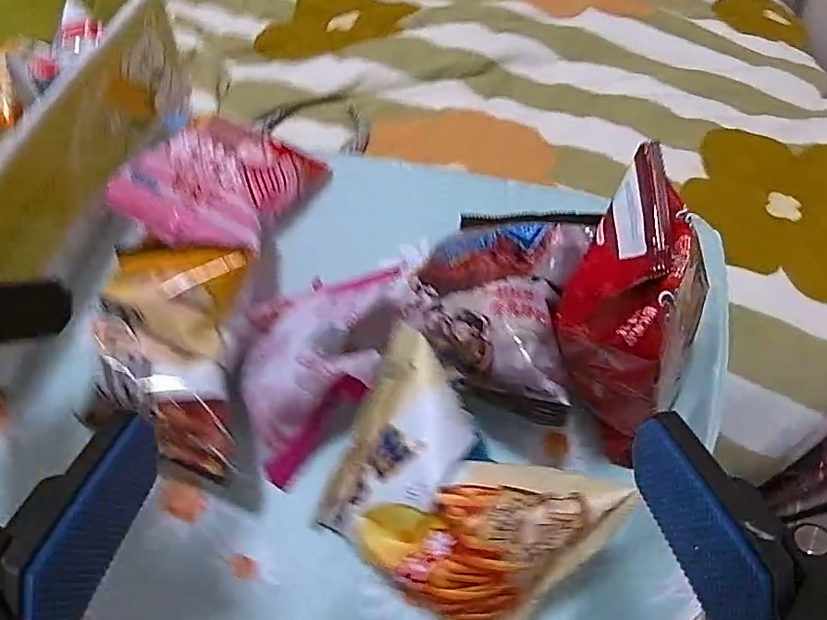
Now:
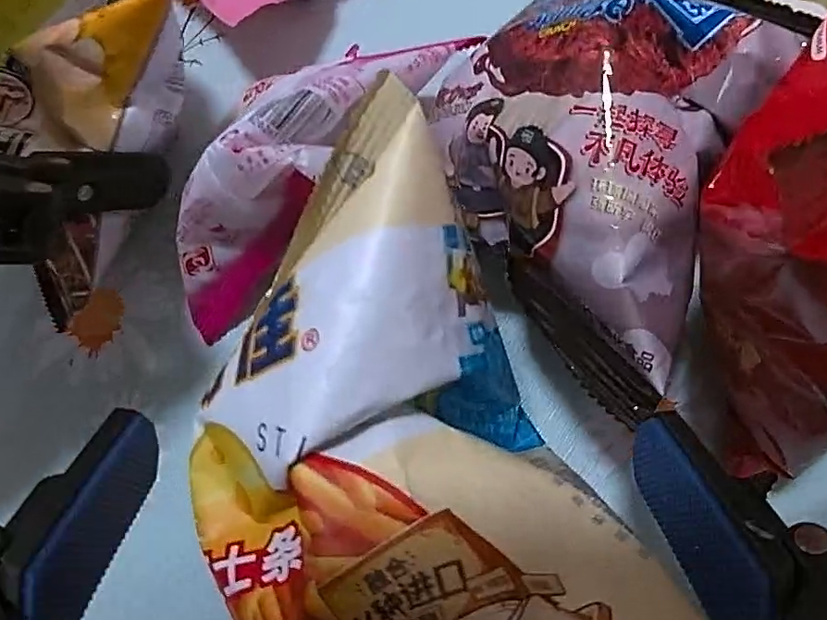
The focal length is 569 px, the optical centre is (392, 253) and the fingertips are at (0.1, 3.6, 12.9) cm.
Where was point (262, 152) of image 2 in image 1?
[325, 367]
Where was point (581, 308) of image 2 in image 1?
[511, 386]
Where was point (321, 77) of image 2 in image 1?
[324, 309]
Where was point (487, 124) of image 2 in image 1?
[438, 316]
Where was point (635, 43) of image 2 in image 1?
[501, 256]
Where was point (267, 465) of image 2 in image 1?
[420, 503]
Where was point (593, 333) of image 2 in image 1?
[521, 394]
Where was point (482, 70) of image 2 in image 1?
[419, 289]
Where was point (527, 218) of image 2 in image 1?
[473, 354]
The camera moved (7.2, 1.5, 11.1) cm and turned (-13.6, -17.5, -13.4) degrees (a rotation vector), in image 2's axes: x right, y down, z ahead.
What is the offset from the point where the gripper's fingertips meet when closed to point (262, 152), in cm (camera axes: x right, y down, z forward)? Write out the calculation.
Same point in image 1: (325, 367)
Lens distortion: small
Corrected for the turn = (325, 367) rotated by (13.6, 17.5, 13.4) degrees = (491, 233)
Disparity in x = 491 - 262 = 229 px
Pixels from centre = 491 - 392 = 99 px
Depth = (focal length * move right - pixels from centre * move ahead) / disparity = (569 * 7.2 - 99 * 11.1) / 229 = (4096.8 - 1098.9) / 229 = 2997.9 / 229 = 13.1 cm
Right of the camera = (x - centre x) * depth / focal length = (262 - 392) * 13.1 / 569 = -3.0 cm
Down from the camera = (y - centre y) * depth / focal length = (152 - 253) * 13.1 / 569 = -2.3 cm
Offset = (right, down, depth) - fingertips = (-3.0, -2.3, 13.1) - (0.1, 3.6, 12.9) = (-3.1, -5.9, 0.2) cm
If I closed now, would that point be between the fingertips? no
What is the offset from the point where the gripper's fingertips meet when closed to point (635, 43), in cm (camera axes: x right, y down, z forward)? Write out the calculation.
Same point in image 1: (501, 256)
Lens distortion: too large to triangulate
Depth by eye ≈ 11.6 cm
Right of the camera ≈ 5.6 cm
Down from the camera ≈ -4.8 cm
Offset = (right, down, depth) - fingertips = (5.6, -4.8, 11.6) - (0.1, 3.6, 12.9) = (5.5, -8.4, -1.3) cm
If I closed now, would that point be between the fingertips? no
